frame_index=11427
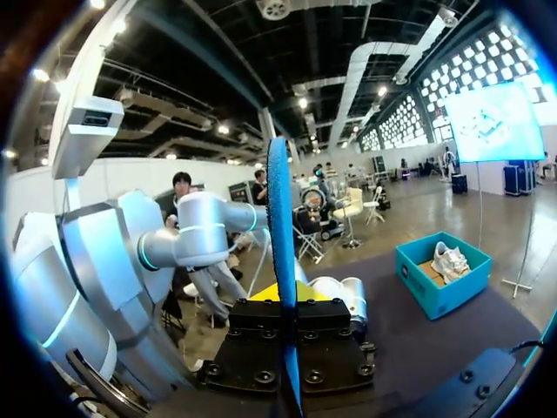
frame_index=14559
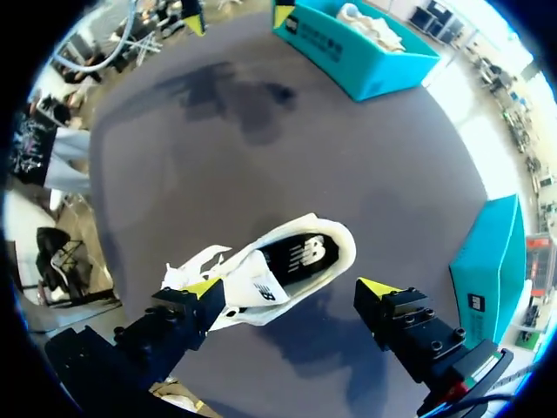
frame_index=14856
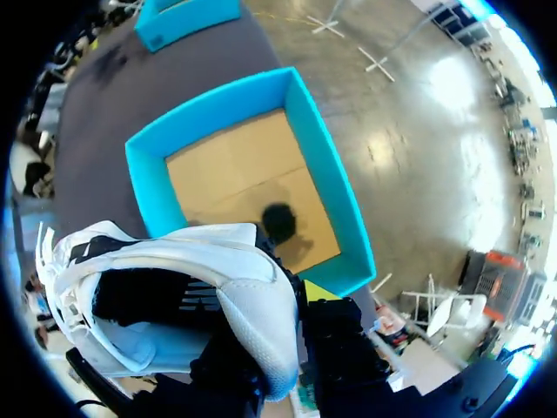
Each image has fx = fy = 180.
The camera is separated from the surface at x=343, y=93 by 4 feet.
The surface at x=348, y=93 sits 4 feet from the camera.
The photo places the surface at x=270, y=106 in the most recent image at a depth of 1 foot.
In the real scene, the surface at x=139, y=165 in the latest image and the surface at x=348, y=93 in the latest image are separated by 5 feet, point to point.
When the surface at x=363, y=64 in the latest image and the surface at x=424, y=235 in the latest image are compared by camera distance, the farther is the surface at x=424, y=235 in the latest image.
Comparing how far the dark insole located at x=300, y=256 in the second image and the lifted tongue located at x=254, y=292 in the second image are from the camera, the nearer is the lifted tongue.
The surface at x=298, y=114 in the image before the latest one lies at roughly 1 foot from the camera.
